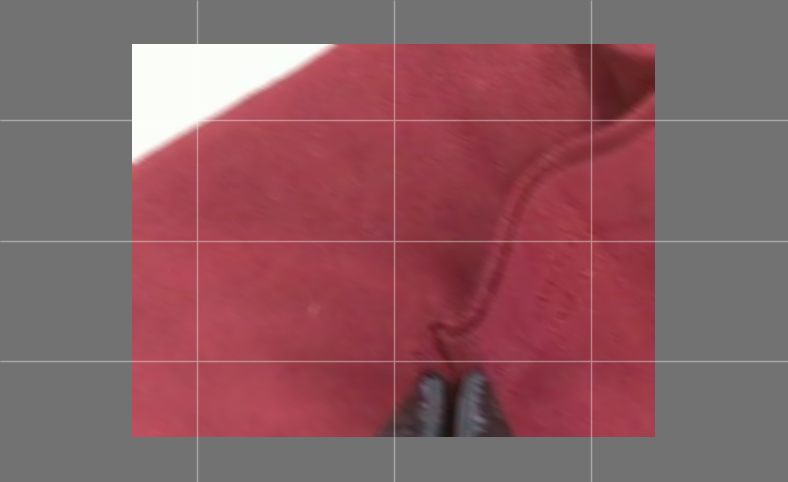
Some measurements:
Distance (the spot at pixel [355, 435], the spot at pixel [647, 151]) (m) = 0.093
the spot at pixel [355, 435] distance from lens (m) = 0.188
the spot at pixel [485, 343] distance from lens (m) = 0.177
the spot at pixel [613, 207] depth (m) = 0.168
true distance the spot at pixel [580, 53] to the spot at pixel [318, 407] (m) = 0.098
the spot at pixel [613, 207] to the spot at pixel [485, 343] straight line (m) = 0.041
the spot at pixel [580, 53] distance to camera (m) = 0.164
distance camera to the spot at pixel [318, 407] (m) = 0.186
